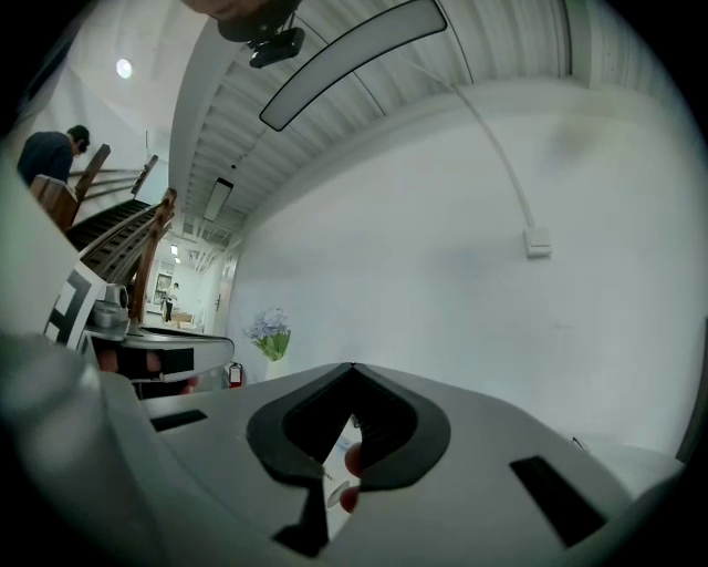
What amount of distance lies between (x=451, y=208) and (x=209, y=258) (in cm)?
513.1

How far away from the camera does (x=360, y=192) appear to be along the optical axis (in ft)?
2.898

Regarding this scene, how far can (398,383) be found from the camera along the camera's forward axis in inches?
3.14

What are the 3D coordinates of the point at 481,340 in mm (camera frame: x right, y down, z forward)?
(397, 182, 426)

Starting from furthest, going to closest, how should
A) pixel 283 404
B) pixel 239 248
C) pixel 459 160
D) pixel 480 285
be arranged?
1. pixel 239 248
2. pixel 459 160
3. pixel 480 285
4. pixel 283 404

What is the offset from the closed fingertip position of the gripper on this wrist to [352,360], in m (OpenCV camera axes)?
(0.002, 0.298, 0.597)

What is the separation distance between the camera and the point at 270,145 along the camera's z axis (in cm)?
121.9

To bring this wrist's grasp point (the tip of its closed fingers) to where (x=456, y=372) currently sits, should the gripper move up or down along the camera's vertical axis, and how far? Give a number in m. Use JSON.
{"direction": "down", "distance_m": 0.240}

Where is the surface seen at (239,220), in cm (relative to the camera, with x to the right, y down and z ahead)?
(-206.2, -110.1, 258.3)

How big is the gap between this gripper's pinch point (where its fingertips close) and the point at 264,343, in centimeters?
39.1

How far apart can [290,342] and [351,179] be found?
1113mm

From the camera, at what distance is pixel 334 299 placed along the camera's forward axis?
2.752ft

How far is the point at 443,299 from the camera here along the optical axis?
0.528 m

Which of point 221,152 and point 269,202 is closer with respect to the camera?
point 221,152

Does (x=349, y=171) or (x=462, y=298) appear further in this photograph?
(x=349, y=171)

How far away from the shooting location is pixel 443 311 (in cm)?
52.1

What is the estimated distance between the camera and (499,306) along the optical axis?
1.353ft

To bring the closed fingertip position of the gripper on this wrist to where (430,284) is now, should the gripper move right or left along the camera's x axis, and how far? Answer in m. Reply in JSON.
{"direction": "right", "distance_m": 0.284}

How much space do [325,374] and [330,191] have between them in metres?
1.207

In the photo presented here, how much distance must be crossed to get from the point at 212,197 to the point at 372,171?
6.366 ft

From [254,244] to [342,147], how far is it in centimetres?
146.1

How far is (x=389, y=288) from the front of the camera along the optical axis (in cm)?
66.4

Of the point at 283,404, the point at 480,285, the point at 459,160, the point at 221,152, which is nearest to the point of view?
the point at 283,404

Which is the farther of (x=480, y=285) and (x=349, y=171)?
(x=349, y=171)

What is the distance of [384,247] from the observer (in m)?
0.718

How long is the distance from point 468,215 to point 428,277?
0.276 metres

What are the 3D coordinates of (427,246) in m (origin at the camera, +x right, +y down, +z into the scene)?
(0.282, -0.135, 0.598)
